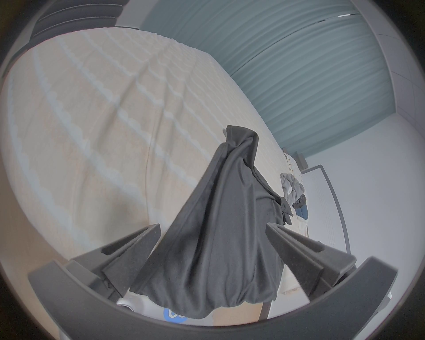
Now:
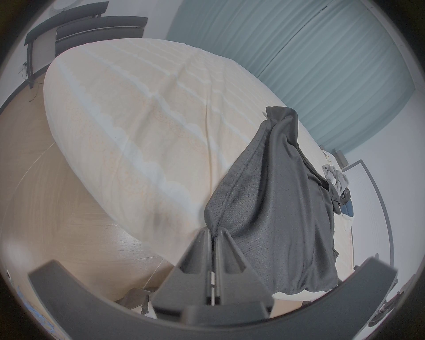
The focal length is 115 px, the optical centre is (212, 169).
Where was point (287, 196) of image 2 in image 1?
[228, 232]
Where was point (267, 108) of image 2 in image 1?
[228, 127]
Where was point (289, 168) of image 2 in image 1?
[237, 200]
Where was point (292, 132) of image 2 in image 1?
[250, 153]
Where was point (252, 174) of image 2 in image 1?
[190, 225]
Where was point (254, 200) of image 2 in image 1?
[190, 251]
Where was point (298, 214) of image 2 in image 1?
[237, 246]
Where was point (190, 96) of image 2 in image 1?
[132, 132]
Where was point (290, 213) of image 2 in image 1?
[229, 247]
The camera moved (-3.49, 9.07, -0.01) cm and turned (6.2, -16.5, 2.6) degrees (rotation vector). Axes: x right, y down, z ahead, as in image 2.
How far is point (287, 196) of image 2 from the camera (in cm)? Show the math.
Same point in image 1: (228, 232)
Lens distortion: too large to triangulate
Depth by eye ~ 16.5 cm
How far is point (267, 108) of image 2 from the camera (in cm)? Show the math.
Same point in image 1: (228, 127)
Lens distortion: too large to triangulate
Depth by eye ~ 30.2 cm
